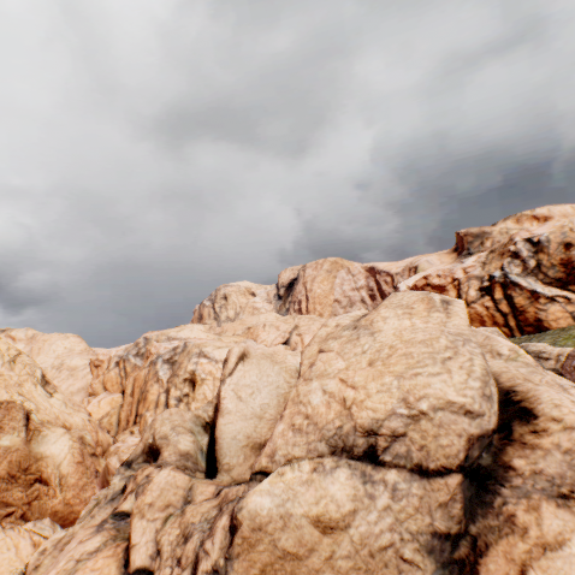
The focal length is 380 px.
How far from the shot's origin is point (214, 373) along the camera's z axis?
49023 millimetres

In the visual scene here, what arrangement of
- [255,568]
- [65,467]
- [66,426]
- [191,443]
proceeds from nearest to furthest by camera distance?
[255,568], [191,443], [65,467], [66,426]

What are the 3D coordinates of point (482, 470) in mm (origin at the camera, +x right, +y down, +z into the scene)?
(1924, 1823, 3802)

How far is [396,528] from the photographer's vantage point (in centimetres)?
368

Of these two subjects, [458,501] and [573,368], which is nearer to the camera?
[458,501]

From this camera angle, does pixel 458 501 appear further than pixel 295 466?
No

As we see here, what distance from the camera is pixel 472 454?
3642 millimetres

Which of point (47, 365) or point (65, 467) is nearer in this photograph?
point (65, 467)

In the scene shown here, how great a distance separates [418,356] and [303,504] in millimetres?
1992

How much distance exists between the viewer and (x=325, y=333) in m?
5.74

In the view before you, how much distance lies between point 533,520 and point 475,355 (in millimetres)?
1543

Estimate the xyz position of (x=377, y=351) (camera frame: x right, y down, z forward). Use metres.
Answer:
(1.08, 0.80, 4.68)

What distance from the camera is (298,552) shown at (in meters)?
3.88

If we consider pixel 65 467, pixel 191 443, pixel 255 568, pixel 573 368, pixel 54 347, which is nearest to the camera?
pixel 255 568

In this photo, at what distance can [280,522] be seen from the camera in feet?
13.0

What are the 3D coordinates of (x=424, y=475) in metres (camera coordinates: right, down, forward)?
(1.31, 1.83, 3.71)

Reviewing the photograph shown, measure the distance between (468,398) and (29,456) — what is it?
111ft

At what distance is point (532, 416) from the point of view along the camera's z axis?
3765 mm

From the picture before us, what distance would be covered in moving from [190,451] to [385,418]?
223 inches

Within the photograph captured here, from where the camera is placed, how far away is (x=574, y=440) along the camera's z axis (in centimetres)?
344

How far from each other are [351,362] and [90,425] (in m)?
42.2

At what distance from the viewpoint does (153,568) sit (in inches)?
200

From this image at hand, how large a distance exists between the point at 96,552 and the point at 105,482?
7324mm
